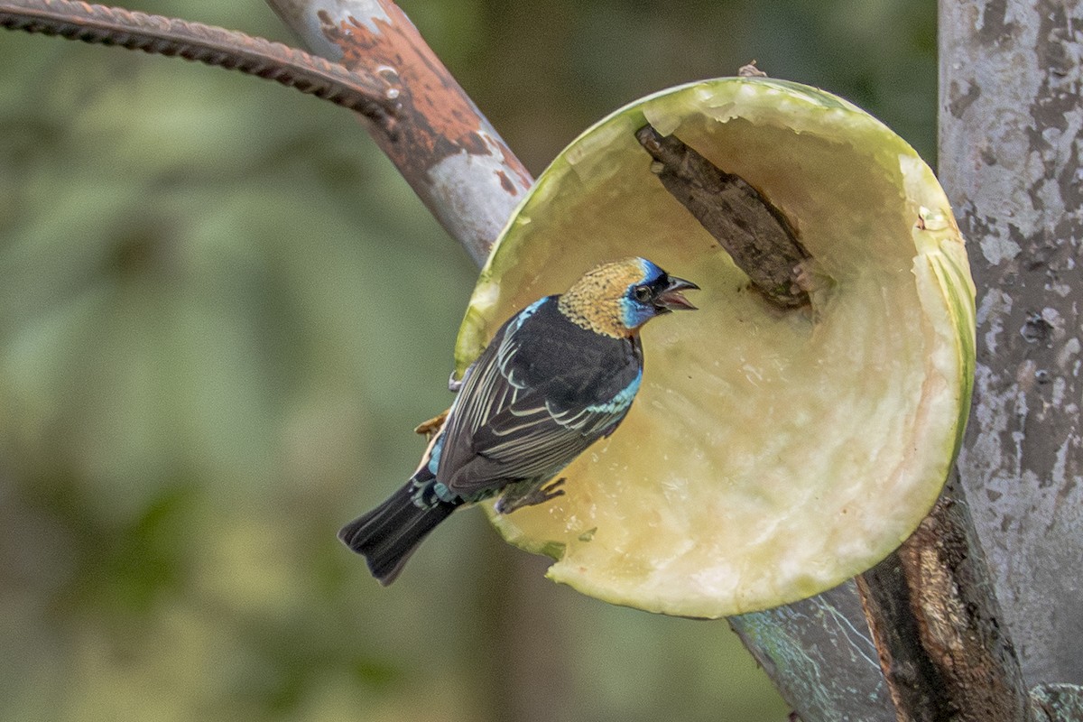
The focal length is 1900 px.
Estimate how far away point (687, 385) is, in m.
0.610
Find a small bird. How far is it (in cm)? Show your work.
Location: (527, 407)
Edges: (368, 566), (664, 271)
Size in the image = √((664 - 368)² + (566 - 271)²) = 418 px
Actual size ≈ 13.0 cm
Distance from the camera = focal length × actual size / size in the image = 1900 × 13.0 / 418 = 59.1 cm
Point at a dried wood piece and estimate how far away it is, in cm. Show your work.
Location: (733, 217)
Edges: (644, 125), (807, 303)
Size in the image = √((807 - 644)² + (303 - 125)²) = 241 px
Actual size ≈ 7.0 cm
Distance from the camera = focal length × actual size / size in the image = 1900 × 7.0 / 241 = 55.2 cm
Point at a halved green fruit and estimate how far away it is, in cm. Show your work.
Location: (746, 373)
Edges: (720, 615), (785, 82)
Size in the image = √((785 - 720)² + (615 - 82)²) = 537 px
Actual size ≈ 16.0 cm
Distance from the camera = focal length × actual size / size in the image = 1900 × 16.0 / 537 = 56.6 cm
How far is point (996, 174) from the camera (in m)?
0.607
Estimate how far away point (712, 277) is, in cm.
60.9
